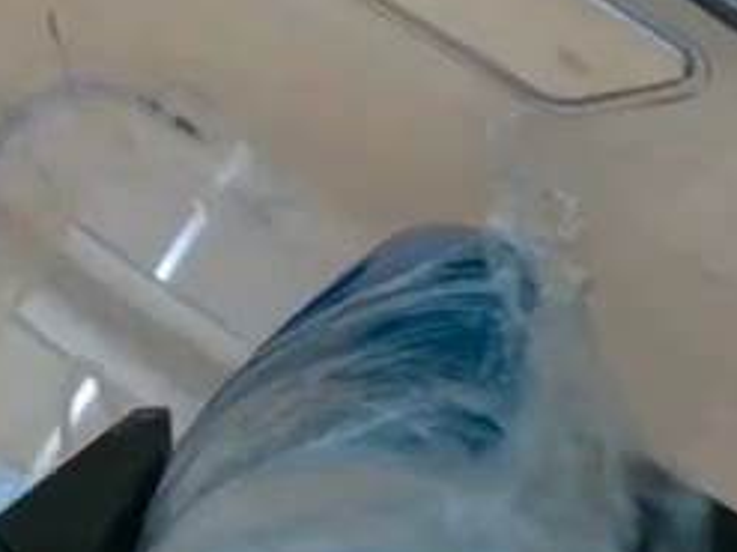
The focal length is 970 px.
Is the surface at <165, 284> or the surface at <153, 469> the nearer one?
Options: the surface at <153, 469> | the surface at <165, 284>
the surface at <153, 469>
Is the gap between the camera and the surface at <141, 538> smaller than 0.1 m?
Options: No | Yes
Yes
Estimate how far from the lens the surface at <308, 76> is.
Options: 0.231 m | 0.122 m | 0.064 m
0.231 m
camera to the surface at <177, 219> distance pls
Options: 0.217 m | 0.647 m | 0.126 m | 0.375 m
0.217 m
